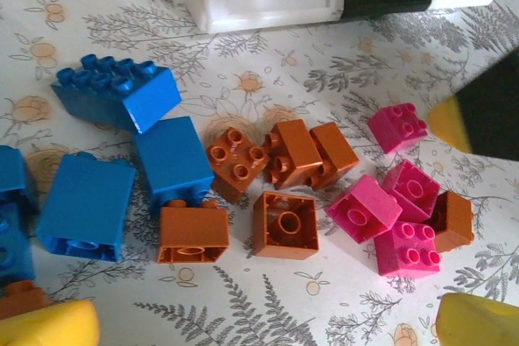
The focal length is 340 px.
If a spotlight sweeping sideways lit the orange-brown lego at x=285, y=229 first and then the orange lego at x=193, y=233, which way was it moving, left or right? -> left
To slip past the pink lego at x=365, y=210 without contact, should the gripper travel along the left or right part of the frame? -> left
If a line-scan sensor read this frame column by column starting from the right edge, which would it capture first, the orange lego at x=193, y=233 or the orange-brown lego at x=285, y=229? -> the orange-brown lego
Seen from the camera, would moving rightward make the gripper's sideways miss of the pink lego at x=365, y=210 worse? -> no
